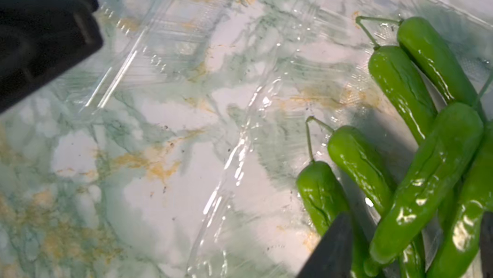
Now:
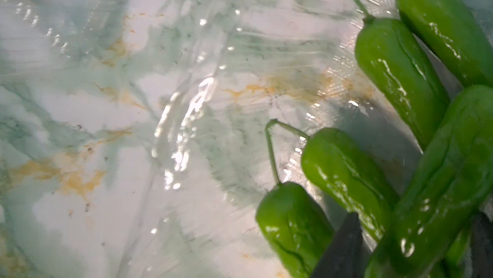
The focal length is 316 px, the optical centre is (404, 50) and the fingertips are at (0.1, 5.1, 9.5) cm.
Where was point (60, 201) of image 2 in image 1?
[144, 185]
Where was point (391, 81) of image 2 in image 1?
[389, 89]
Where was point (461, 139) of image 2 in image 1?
[445, 138]
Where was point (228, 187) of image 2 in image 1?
[271, 173]
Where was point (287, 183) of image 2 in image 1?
[318, 162]
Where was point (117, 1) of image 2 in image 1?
[204, 35]
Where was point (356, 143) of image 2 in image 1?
[366, 138]
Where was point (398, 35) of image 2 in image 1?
[397, 58]
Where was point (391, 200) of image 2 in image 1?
[388, 176]
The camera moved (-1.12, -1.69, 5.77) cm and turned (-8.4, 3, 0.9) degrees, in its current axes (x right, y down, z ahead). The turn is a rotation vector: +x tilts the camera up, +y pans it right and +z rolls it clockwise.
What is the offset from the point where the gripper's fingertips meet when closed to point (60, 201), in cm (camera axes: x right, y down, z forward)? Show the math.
Match in image 1: (144, 185)
Lens distortion: small
Without the rotation = (144, 185) rotated by (8.4, -3, -0.9) degrees = (131, 142)
Shift in x = 131 − 60 = 71 px
Pixels from centre = 131 − 404 = -273 px
Depth = (focal length × move right − pixels from centre × move ahead) ÷ shift = (316 × (-1.12) − (-273) × 5.77) ÷ 71 = (-353.92 − (-1575.21)) ÷ 71 = 1221.29 ÷ 71 = 17.2 cm
Right of the camera ≈ -18.9 cm
Down from the camera ≈ 7.7 cm
Offset = (right, down, depth) − fingertips = (-18.9, 7.7, 17.2) − (0.1, 5.1, 9.5) = (-19.0, 2.6, 7.7) cm
Would closing now pinch that exact spot? no
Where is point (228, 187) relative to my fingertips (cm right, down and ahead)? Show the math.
Match in image 1: (271, 173)
Lens distortion: small
Without the rotation = (271, 173) rotated by (8.4, -3, -0.9) degrees = (259, 126)
Shift in y = 126 − 187 = -61 px
Pixels from centre = 126 − 50 = 76 px
Depth = (focal length × move down − pixels from centre × move ahead) ÷ shift = (316 × (-1.69) − 76 × 5.77) ÷ (-61) = (-534.04 − 438.52) ÷ (-61) = -972.56 ÷ (-61) = 15.9 cm
Right of the camera ≈ -8.9 cm
Down from the camera ≈ 6.5 cm
Offset = (right, down, depth) − fingertips = (-8.9, 6.5, 15.9) − (0.1, 5.1, 9.5) = (-9.0, 1.4, 6.4) cm
Would closing now pinch that exact spot? no
